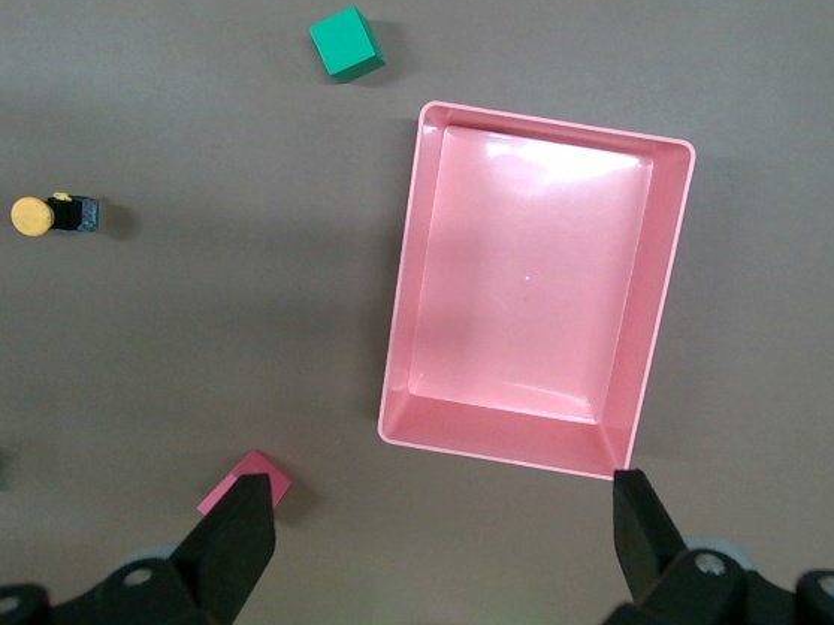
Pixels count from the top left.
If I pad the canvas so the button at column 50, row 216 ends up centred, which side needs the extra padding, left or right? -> left
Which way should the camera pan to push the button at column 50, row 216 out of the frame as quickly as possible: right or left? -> right
